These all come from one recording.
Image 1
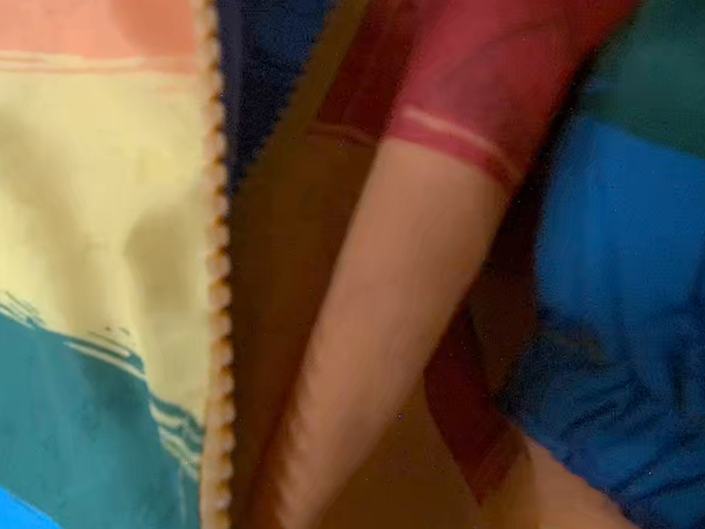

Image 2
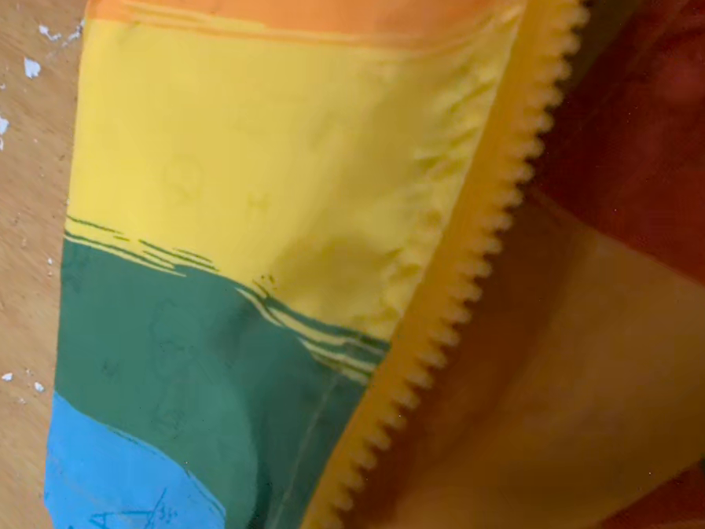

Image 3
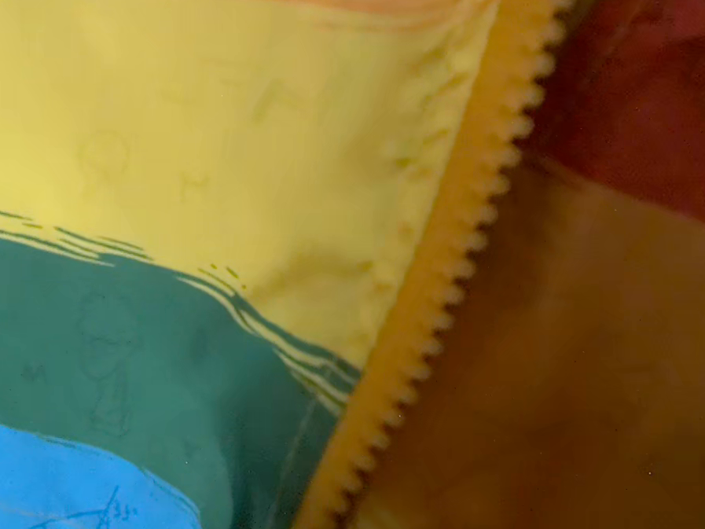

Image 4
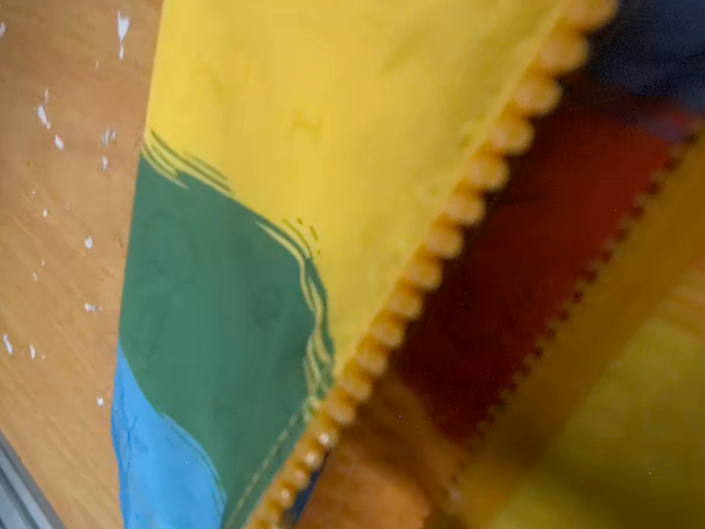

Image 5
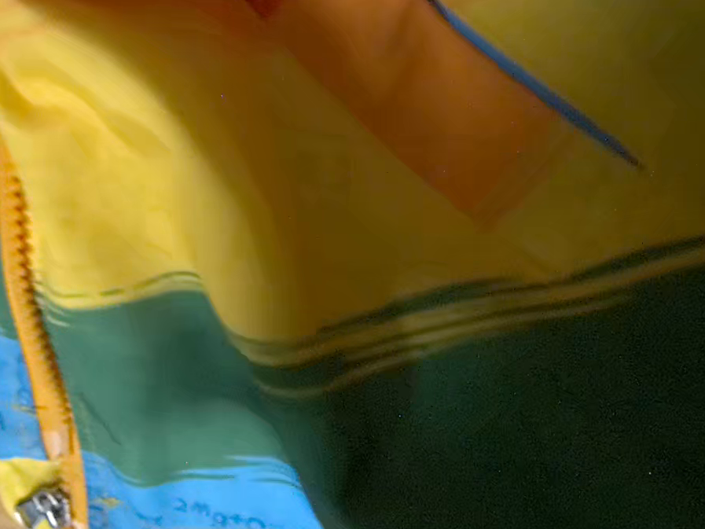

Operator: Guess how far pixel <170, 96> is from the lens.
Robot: 7.7 cm
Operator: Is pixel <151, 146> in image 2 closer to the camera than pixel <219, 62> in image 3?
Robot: no
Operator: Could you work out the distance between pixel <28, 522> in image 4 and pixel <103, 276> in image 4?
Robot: 14.8 cm
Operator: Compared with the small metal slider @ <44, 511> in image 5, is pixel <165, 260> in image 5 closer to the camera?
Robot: yes
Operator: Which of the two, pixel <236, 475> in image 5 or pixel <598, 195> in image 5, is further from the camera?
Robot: pixel <236, 475> in image 5
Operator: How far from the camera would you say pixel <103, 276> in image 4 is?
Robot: 18.0 cm
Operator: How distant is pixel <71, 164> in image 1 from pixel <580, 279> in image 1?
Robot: 9.4 cm
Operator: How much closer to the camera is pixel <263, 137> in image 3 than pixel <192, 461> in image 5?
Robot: 2.8 cm
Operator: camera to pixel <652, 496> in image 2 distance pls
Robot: 12.5 cm
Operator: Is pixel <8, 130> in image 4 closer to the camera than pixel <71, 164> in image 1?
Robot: no
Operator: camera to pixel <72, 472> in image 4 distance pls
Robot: 20.7 cm
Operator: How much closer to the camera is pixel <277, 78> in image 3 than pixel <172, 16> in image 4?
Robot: 3.5 cm
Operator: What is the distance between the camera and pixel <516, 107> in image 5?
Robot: 10.8 cm
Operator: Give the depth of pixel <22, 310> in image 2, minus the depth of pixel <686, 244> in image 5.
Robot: 7.8 cm
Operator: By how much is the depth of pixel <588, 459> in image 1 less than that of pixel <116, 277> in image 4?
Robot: 7.0 cm
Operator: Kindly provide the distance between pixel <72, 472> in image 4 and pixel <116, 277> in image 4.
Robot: 9.5 cm
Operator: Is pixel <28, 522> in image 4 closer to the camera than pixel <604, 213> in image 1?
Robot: no
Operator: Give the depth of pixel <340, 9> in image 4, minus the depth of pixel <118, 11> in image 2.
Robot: -3.1 cm
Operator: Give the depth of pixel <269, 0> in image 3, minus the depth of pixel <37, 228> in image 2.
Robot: -8.4 cm
